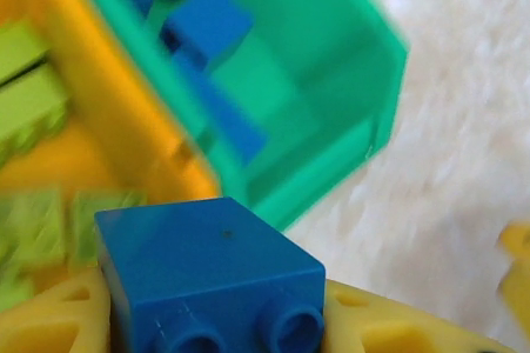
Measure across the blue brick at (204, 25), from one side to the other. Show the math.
Real span ≈ 3.3 cm
Edge pixels: (183, 5), (229, 50)
Apparent span = √((229 - 183)² + (50 - 5)²) = 64 px
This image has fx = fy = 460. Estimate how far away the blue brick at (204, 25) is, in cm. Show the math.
Depth = focal length · real span / apparent span = 460 · 3.3 / 64 = 23.7 cm
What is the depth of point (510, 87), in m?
0.351
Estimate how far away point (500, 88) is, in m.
0.347
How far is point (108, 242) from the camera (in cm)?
8.5
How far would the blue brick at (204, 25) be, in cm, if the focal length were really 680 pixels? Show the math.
Depth = focal length · real span / apparent span = 680 · 3.3 / 64 = 35.1 cm
